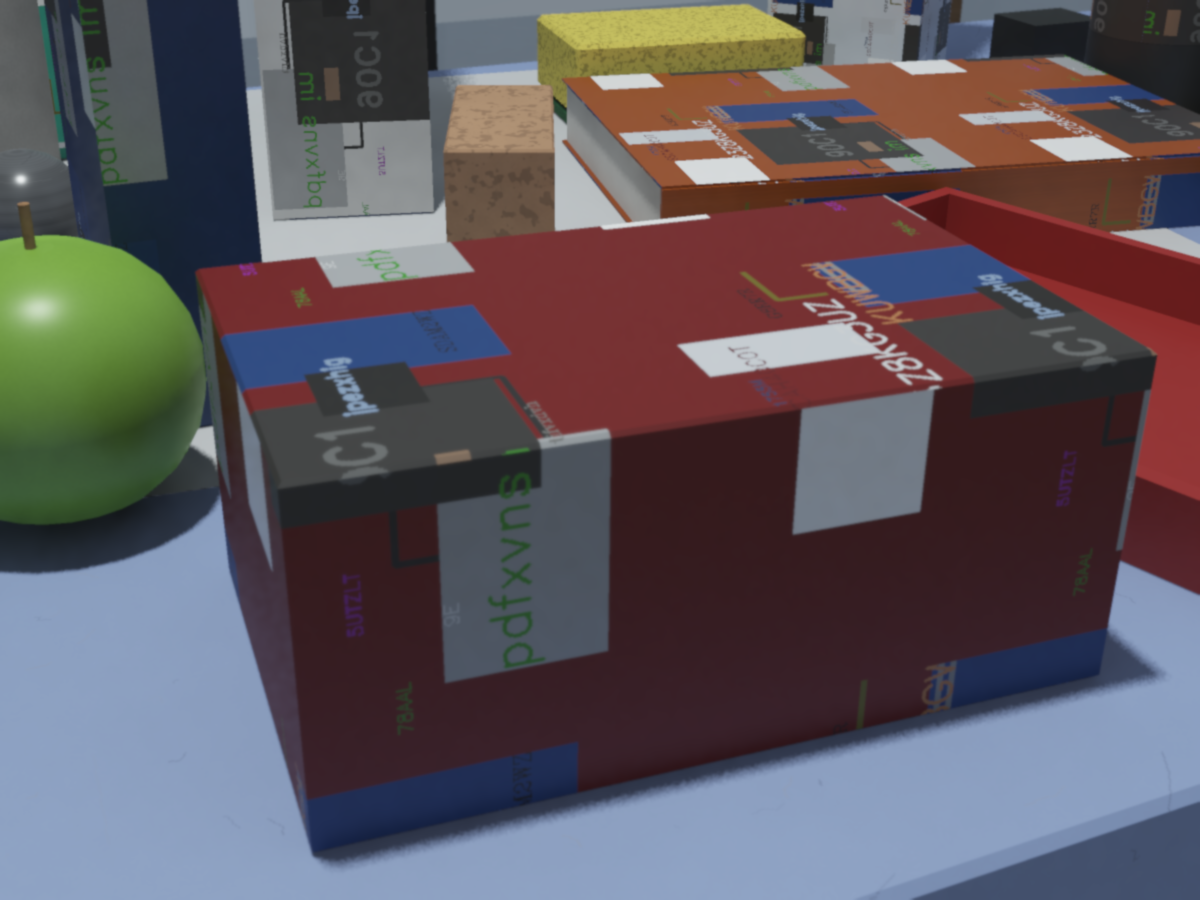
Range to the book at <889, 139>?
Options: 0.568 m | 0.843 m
0.568 m
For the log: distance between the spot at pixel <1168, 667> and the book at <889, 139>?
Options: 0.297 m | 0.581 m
0.297 m
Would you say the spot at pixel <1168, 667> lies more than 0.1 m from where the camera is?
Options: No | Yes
Yes
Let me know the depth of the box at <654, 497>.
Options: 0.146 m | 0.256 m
0.256 m
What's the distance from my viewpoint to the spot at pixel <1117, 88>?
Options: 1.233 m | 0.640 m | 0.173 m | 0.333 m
0.640 m
